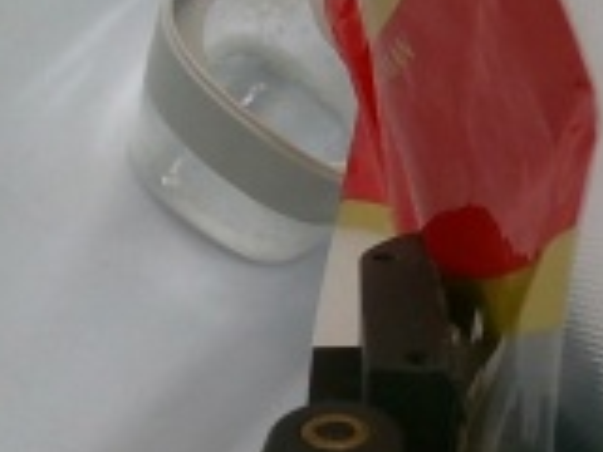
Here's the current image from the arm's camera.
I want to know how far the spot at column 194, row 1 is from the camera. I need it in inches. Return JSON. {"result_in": 8}
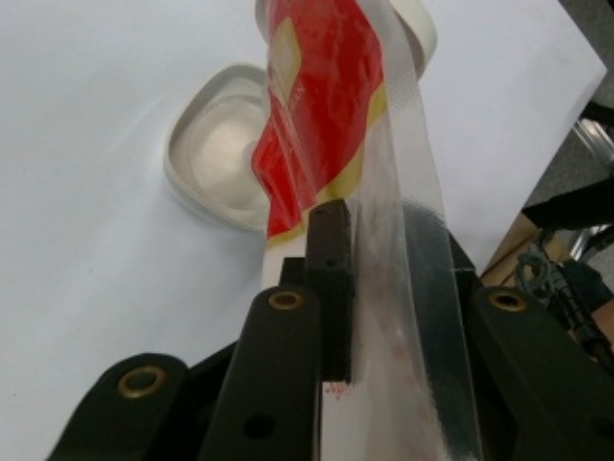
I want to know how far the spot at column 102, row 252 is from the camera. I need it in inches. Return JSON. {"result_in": 11}
